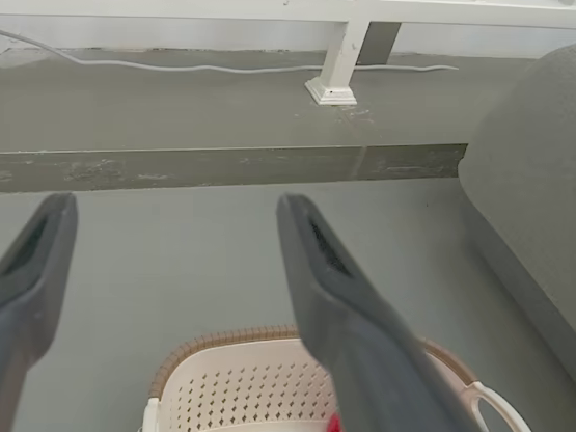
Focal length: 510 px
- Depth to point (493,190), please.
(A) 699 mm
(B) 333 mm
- A
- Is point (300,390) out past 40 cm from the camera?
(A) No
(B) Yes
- B
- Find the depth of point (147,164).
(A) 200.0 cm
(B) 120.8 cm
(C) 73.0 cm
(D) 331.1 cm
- C
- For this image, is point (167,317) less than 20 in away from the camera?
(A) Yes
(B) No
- B
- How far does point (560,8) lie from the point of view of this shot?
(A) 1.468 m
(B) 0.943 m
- B
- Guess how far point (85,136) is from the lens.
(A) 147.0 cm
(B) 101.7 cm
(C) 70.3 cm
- C
